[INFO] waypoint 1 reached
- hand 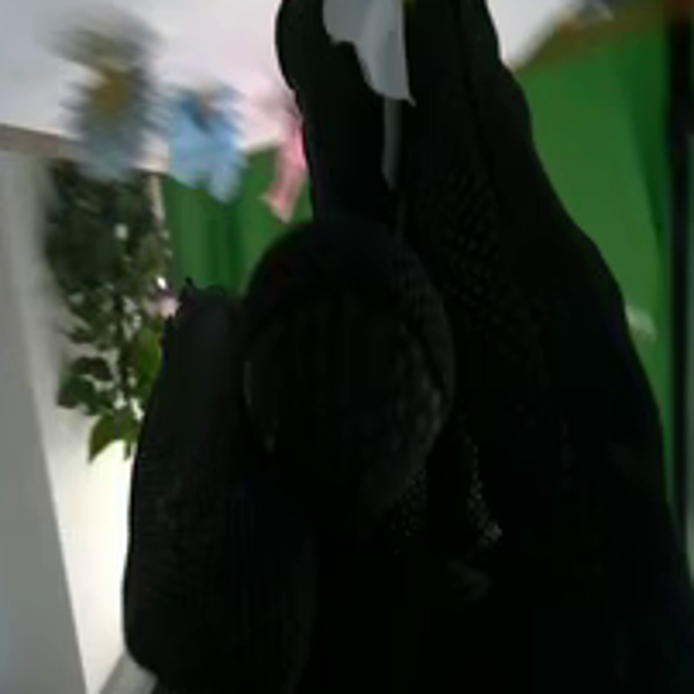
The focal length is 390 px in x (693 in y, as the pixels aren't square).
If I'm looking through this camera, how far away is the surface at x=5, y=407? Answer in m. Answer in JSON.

{"result_m": 2.18}

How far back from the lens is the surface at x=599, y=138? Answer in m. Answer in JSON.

{"result_m": 1.13}

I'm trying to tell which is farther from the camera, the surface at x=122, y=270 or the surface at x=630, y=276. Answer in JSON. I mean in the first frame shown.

{"result": "surface at x=122, y=270"}

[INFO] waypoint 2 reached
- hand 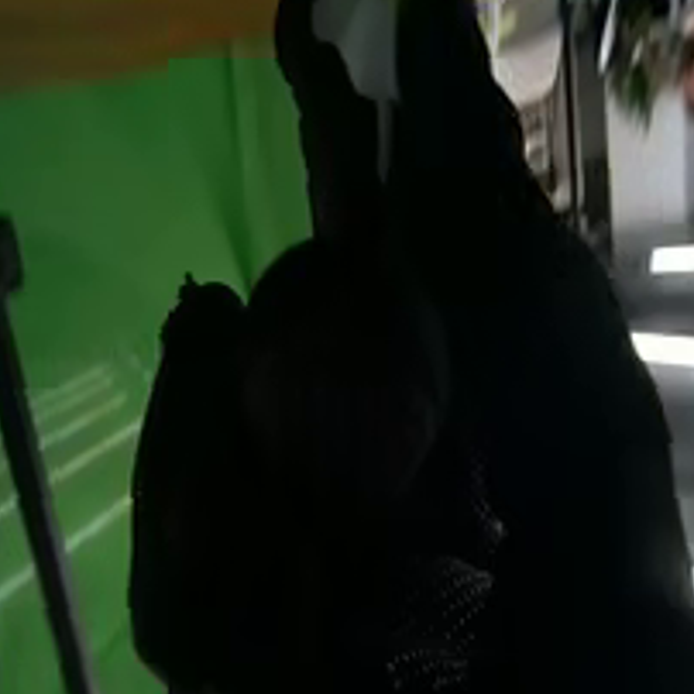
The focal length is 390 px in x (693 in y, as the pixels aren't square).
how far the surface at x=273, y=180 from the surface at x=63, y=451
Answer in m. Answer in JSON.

{"result_m": 0.71}

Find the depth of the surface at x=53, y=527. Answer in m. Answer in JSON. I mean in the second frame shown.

{"result_m": 0.29}

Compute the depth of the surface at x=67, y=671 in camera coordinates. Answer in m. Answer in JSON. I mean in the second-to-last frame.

{"result_m": 2.36}

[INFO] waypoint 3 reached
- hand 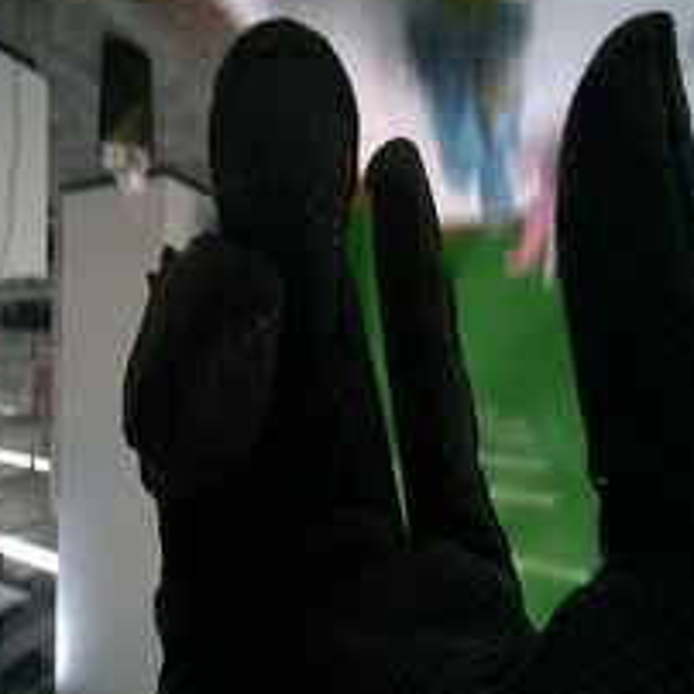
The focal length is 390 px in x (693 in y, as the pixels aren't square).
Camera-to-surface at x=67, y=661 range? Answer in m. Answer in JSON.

{"result_m": 2.62}

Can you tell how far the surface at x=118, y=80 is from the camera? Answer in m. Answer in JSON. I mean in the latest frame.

{"result_m": 1.56}

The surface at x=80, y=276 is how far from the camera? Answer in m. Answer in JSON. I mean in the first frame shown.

{"result_m": 2.32}

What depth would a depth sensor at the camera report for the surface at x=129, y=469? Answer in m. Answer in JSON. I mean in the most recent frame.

{"result_m": 2.52}

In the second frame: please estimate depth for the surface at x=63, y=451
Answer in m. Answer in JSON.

{"result_m": 0.88}

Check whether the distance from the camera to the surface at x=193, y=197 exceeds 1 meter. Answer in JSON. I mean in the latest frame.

{"result": true}

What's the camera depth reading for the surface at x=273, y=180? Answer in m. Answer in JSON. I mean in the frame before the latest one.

{"result_m": 1.24}

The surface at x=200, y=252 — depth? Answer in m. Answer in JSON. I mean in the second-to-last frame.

{"result_m": 1.10}

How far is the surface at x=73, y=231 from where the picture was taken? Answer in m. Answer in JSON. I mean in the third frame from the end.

{"result_m": 2.28}

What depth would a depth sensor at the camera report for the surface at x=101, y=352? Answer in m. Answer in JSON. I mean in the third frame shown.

{"result_m": 2.59}

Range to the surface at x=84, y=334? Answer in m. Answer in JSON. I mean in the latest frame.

{"result_m": 2.63}

